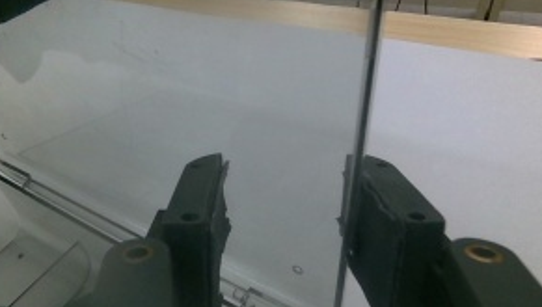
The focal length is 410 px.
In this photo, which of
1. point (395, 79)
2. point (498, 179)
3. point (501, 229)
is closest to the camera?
point (501, 229)

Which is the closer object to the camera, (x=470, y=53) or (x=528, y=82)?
(x=528, y=82)

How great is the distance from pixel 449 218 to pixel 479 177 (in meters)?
0.035

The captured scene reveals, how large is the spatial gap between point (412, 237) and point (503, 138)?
8.02 inches

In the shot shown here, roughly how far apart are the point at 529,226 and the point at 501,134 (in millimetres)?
68

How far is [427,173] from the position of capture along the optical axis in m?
0.226

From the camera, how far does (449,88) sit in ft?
0.930

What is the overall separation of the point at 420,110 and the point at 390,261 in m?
0.211

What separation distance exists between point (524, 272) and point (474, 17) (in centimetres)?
149.1

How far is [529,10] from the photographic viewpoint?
4.165 ft

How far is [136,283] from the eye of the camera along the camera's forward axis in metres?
0.060

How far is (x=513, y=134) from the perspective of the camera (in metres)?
0.244

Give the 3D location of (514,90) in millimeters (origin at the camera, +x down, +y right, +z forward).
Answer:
(-42, 161, 276)

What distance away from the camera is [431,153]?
23.8 centimetres

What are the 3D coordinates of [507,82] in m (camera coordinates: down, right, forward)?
(-0.048, 0.160, 0.282)

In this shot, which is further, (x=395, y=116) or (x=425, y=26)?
(x=425, y=26)

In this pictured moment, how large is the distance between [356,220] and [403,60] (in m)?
0.255

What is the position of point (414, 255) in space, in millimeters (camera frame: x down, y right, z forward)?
(19, 26, 74)

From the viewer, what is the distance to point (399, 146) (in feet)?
0.803

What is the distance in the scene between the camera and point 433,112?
266 millimetres

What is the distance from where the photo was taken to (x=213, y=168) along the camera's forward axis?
3.58 inches

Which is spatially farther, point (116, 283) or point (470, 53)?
point (470, 53)

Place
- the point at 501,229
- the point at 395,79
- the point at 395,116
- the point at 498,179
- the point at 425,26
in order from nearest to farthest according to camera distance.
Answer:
the point at 501,229 < the point at 498,179 < the point at 395,116 < the point at 395,79 < the point at 425,26
